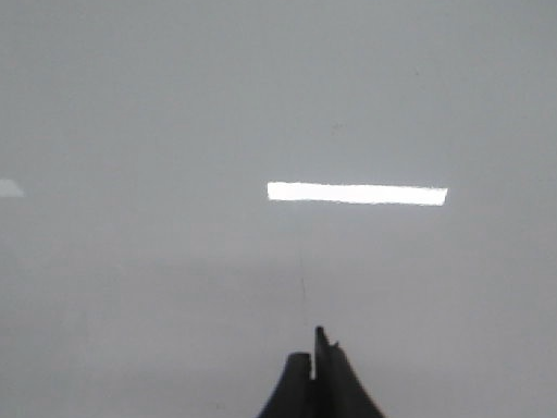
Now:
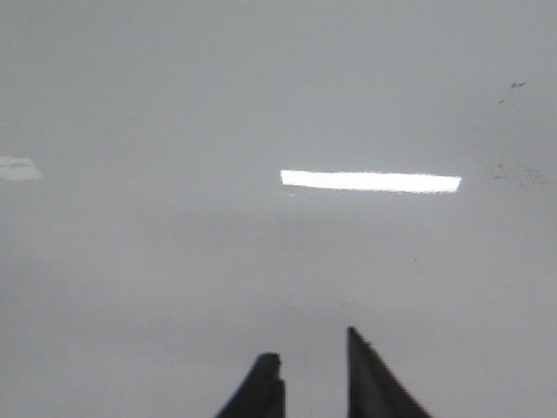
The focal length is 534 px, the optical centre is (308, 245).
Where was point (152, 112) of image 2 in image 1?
out of view
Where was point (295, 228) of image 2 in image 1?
[278, 38]
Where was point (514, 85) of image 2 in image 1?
out of view
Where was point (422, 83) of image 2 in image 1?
out of view
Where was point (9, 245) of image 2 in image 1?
out of view
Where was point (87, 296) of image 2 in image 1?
[39, 123]
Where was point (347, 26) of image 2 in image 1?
out of view
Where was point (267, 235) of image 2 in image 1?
[246, 48]
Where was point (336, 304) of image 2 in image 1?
[327, 126]
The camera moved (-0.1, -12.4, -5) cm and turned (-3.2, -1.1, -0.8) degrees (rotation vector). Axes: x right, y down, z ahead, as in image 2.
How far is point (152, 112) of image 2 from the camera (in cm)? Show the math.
In image 1: out of view, so can't triangulate
Depth by eye ~ 34.9 cm
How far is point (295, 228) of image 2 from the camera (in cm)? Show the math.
In image 1: (278, 38)
Lens distortion: small
With the camera's turn undone = (278, 38) rotated by (3.2, 1.1, 0.8) degrees = (291, 3)
Disparity in y = 3 - 228 = -225 px
Pixels from centre = 3 - 245 = -242 px
Depth = (focal length * move down - pixels from centre * move ahead) / disparity = (534 * (-12.4) - (-242) * (-5)) / (-225) = (-6621.6 - 1210) / (-225) = -7831.6 / (-225) = 34.8 cm
